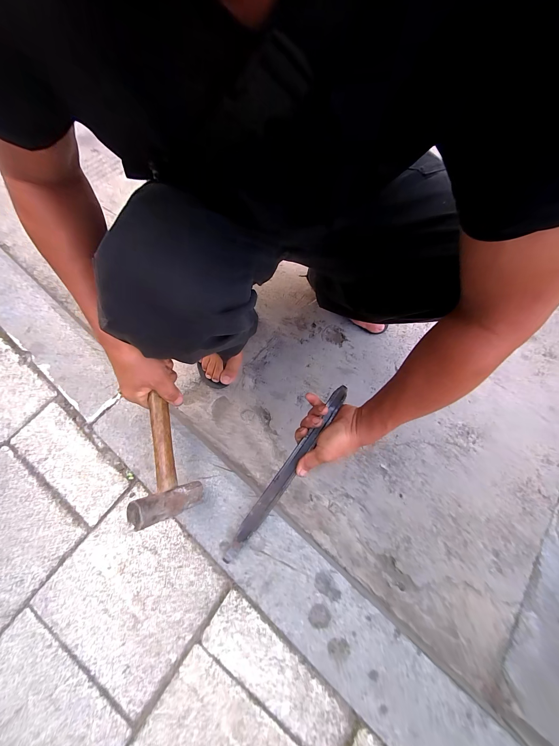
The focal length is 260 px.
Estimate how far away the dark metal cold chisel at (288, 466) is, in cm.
46.4
